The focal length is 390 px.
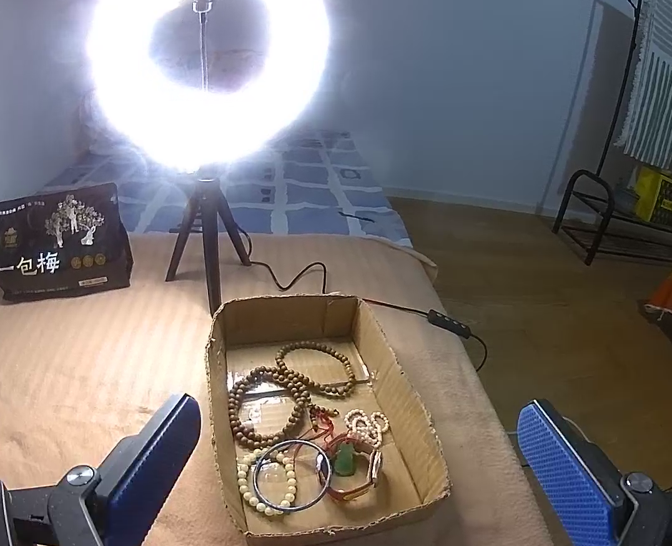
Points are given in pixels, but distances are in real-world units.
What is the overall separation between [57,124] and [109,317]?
35.11 inches

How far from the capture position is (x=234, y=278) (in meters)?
0.569

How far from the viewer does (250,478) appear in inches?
11.71

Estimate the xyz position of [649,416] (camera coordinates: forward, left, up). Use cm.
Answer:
(75.9, -88.3, -40.4)

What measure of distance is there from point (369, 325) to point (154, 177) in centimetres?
79.8

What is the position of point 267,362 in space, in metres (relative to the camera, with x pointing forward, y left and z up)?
(0.421, 0.078, -0.100)

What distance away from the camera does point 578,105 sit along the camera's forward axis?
5.408ft

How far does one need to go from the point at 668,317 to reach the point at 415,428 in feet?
4.776

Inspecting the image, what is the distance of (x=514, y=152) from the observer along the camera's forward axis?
71.01 inches

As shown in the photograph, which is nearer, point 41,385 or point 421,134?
point 41,385

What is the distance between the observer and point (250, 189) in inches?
36.25

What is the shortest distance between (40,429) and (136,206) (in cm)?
59.1

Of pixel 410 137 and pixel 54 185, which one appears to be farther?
pixel 410 137

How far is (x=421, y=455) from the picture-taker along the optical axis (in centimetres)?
30.8

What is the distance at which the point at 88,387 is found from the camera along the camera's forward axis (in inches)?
14.06

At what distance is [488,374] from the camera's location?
90.1 cm

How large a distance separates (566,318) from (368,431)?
1096 millimetres

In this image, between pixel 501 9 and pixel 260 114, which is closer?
pixel 260 114

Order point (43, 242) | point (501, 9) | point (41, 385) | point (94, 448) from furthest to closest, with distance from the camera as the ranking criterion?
point (501, 9), point (43, 242), point (41, 385), point (94, 448)

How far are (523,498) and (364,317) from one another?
270 millimetres

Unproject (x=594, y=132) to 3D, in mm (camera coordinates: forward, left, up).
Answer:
(1728, -1462, 823)

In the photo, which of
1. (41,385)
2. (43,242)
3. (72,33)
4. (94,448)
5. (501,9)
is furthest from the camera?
(501,9)

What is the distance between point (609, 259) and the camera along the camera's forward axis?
1.612 m
